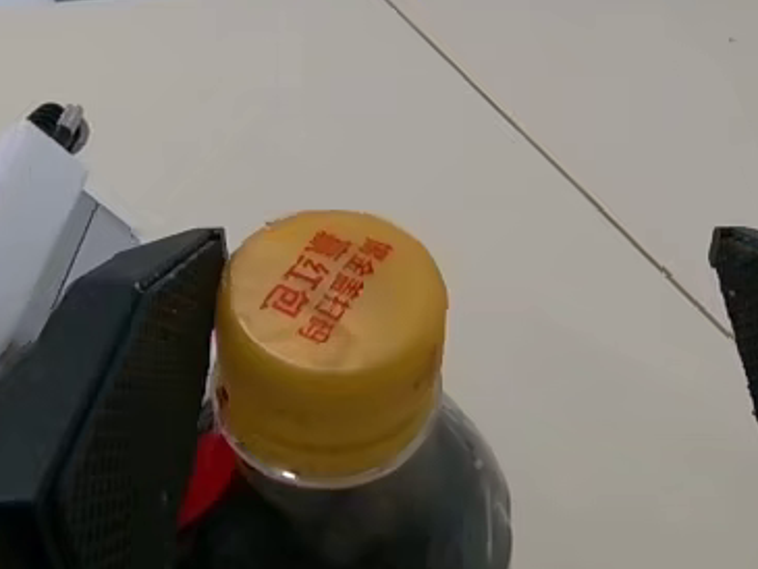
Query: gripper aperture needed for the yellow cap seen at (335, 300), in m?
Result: 0.025 metres
